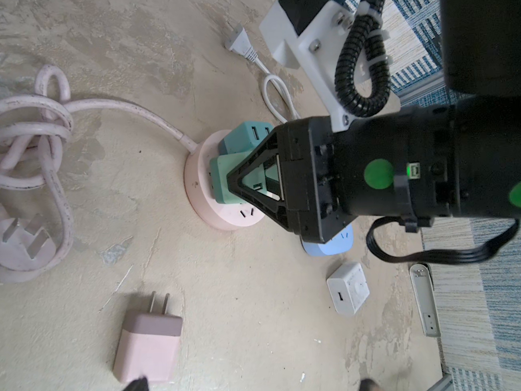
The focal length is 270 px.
Turning the photo 90 degrees so its left edge becomes the bottom, would the pink charger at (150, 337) be above or below the gripper?
below
If you cut the picture in two and binned the half with the pink charger, which half, left or right, did you bin?
left
